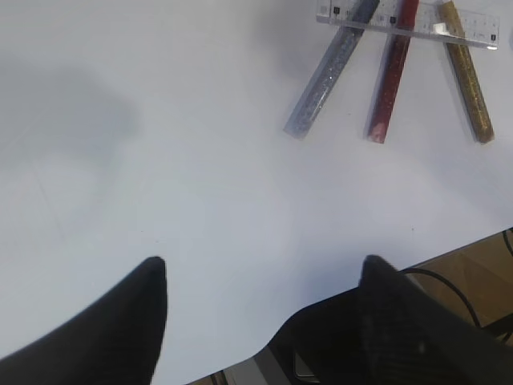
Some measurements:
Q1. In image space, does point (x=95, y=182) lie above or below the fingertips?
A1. above

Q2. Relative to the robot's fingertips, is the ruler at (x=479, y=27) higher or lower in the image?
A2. higher

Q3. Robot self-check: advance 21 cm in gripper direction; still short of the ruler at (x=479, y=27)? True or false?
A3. true

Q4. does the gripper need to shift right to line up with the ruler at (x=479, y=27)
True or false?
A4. true

